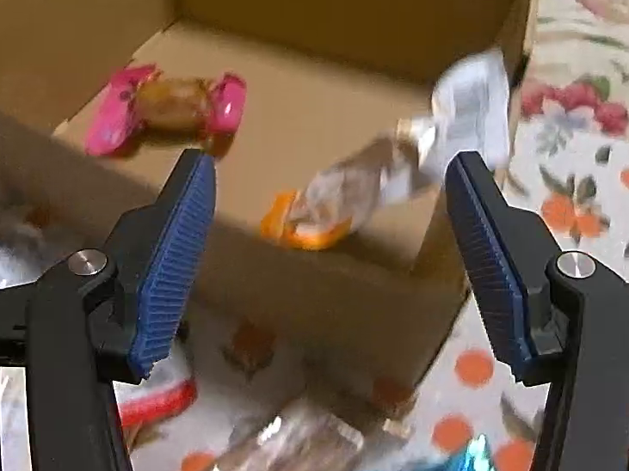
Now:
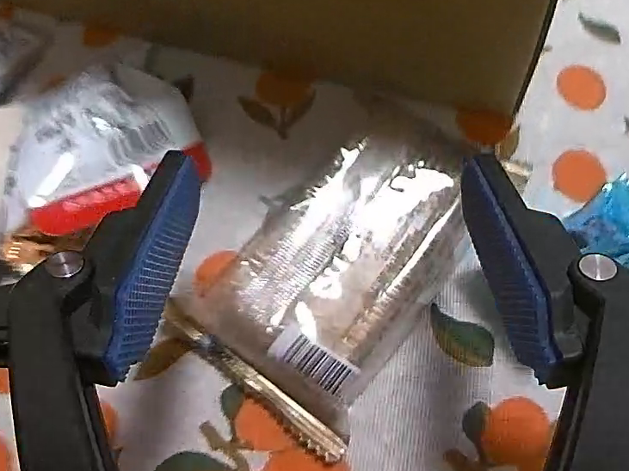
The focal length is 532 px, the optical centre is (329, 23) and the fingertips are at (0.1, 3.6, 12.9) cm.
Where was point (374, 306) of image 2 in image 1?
out of view
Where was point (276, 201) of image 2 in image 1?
[240, 423]
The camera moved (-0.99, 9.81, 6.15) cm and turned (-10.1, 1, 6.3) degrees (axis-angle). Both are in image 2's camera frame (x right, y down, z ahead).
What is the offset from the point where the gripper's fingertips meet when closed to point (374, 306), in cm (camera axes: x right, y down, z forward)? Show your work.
Same point in image 1: out of view, so can't triangulate
Estimated depth ≈ 11.9 cm
Right of the camera ≈ 1.1 cm
Down from the camera ≈ 7.1 cm
From the fingertips = (right, down, depth) − fingertips = (1.1, 7.1, 11.9) − (0.1, 3.6, 12.9) = (1.0, 3.5, -1.0) cm
Between the fingers? no
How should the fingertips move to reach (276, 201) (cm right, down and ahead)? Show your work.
Same point in image 1: (240, 423)
Lens distortion: too large to triangulate
Estimated depth ≈ 16.0 cm
Right of the camera ≈ -1.6 cm
Down from the camera ≈ 5.6 cm
From the fingertips = (right, down, depth) − fingertips = (-1.6, 5.6, 16.0) − (0.1, 3.6, 12.9) = (-1.7, 2.0, 3.1) cm
Between the fingers? no
